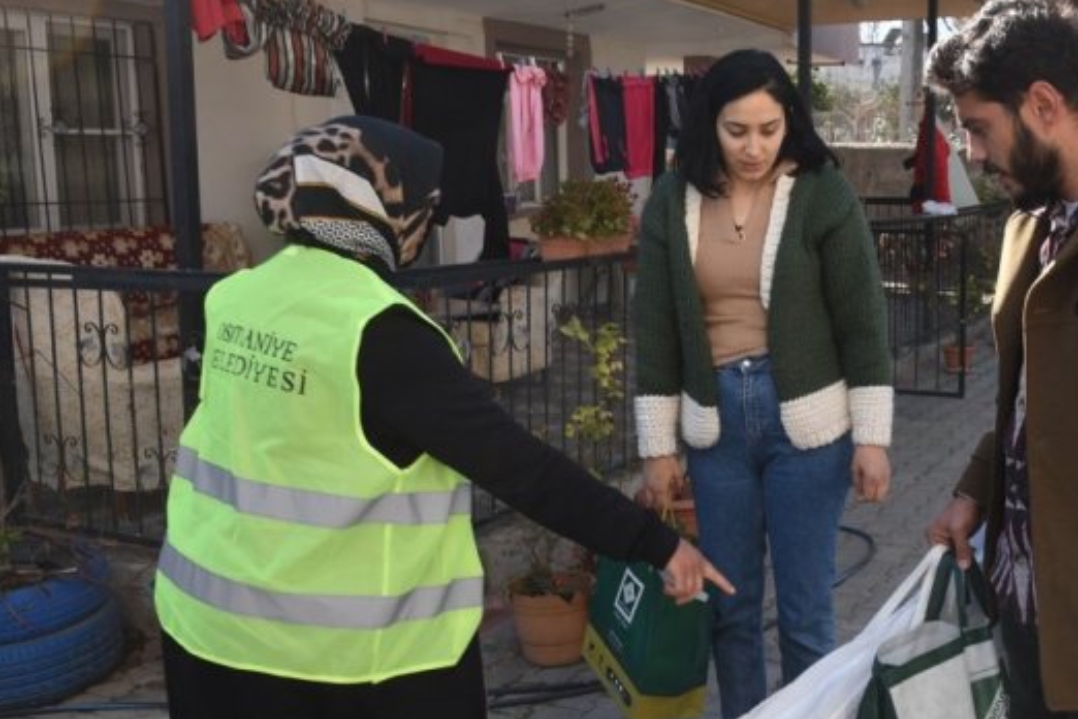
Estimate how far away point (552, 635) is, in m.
4.059
